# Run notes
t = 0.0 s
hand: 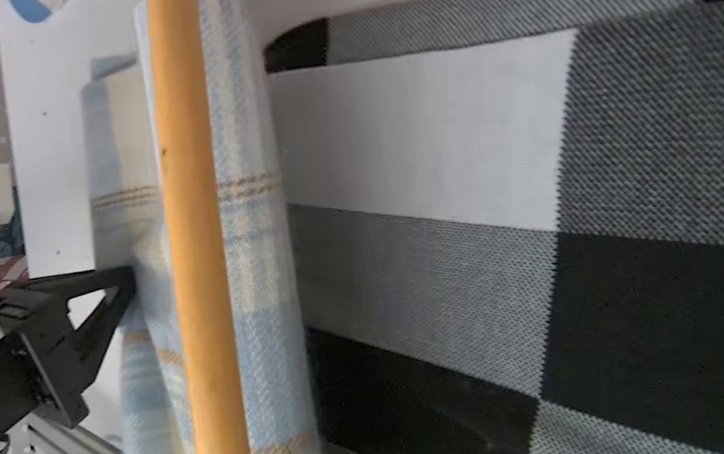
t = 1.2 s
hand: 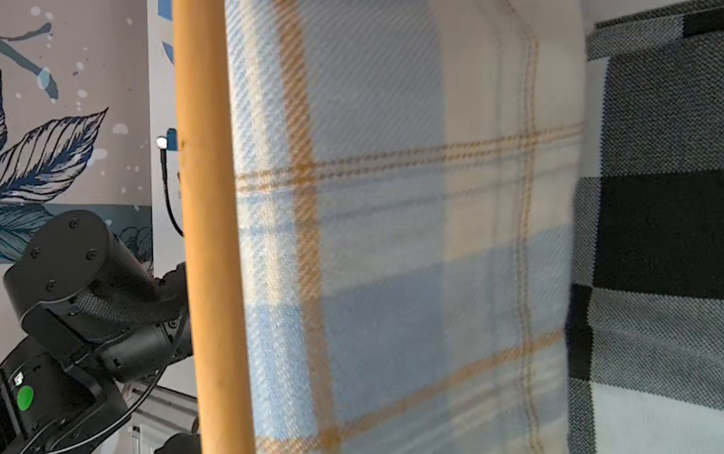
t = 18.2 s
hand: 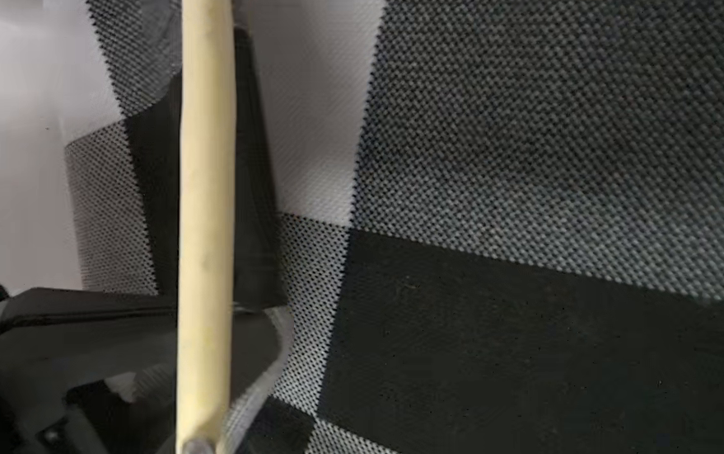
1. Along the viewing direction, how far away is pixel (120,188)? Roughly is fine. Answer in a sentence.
That's 21 cm.
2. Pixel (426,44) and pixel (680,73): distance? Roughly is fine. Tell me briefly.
Roughly 7 cm.
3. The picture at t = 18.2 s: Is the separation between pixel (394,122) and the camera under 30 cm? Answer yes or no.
yes
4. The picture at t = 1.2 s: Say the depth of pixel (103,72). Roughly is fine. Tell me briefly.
Depth: 82 cm.
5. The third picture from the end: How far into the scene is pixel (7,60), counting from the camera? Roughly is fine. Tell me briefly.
Somewhere near 57 cm.
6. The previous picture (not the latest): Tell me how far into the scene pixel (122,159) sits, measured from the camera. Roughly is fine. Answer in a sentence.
Its depth is about 85 cm.
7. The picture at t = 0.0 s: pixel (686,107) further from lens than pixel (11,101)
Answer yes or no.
no
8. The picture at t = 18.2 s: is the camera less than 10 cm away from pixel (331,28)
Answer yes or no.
no
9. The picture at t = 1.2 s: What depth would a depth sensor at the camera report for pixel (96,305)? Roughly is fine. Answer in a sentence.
The camera is 28 cm from pixel (96,305).
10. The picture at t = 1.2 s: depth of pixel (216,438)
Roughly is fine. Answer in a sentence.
Its depth is about 9 cm.
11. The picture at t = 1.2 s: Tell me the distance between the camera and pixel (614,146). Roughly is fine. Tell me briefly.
Roughly 44 cm.
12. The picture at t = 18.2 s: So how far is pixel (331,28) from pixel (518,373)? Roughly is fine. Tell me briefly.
roughly 13 cm
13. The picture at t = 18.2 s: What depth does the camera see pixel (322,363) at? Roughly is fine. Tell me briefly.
Looks like 21 cm.
